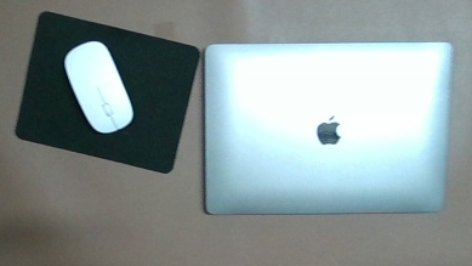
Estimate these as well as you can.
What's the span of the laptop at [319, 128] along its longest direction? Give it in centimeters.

approx. 30 cm

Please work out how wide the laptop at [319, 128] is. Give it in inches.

approx. 8 in

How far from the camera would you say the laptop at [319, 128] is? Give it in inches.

approx. 23 in

